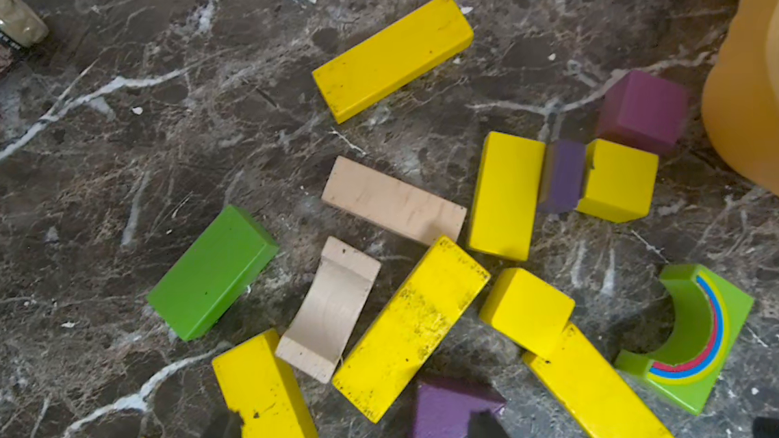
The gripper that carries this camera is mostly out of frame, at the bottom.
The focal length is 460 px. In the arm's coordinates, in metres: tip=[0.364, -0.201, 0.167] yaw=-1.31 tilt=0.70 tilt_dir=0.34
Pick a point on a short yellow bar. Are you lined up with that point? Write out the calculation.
Short yellow bar: at (267, 408)
Where the gripper would land if lowered straight down: (371, 352)
Error right in the image ≈ -0.050 m
Error up in the image ≈ -0.023 m
Image right, in the arm's axes = (cos(yaw), sin(yaw)) = (cos(-1.31), sin(-1.31)) = (0.258, -0.966)
Image up, in the arm's axes = (-sin(yaw), cos(yaw)) = (0.966, 0.258)
Move = error right × image right + error up × image up = -0.050 × (0.258, -0.966) + (-0.023) × (0.966, 0.258) = (-0.035, 0.042) m
New position = tip + move = (0.364, -0.201) + (-0.035, 0.042) = (0.329, -0.159) m
Distance to move = √((-0.035)² + 0.042²) = 0.055 m
Lined up (within 0.02 m)? 0.055 ≥ 0.02, so no
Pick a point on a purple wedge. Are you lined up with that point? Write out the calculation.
Purple wedge: at (449, 414)
Where the gripper would land if lowered straight down: (371, 352)
Error right in the image ≈ 0.035 m
Error up in the image ≈ -0.024 m
Image right, in the arm's axes = (cos(yaw), sin(yaw)) = (cos(-1.31), sin(-1.31)) = (0.258, -0.966)
Image up, in the arm's axes = (-sin(yaw), cos(yaw)) = (0.966, 0.258)
Move = error right × image right + error up × image up = 0.035 × (0.258, -0.966) + (-0.024) × (0.966, 0.258) = (-0.014, -0.040) m
New position = tip + move = (0.364, -0.201) + (-0.014, -0.040) = (0.350, -0.241) m
Distance to move = √((-0.014)² + (-0.040)²) = 0.042 m
Lined up (within 0.02 m)? 0.042 ≥ 0.02, so no
